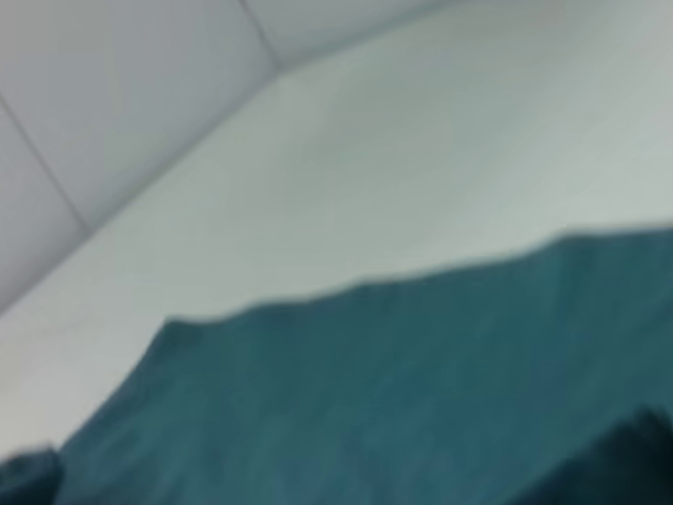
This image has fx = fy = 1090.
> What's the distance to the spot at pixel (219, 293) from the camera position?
Around 31.4 in.
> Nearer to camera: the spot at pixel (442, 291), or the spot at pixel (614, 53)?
The spot at pixel (442, 291).
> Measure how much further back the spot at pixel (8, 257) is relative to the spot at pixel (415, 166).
Around 13.9 in.
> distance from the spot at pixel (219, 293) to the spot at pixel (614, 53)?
Around 13.5 in.
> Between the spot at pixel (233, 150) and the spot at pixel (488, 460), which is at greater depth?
The spot at pixel (233, 150).
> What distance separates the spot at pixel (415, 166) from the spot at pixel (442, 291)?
Around 9.3 in.
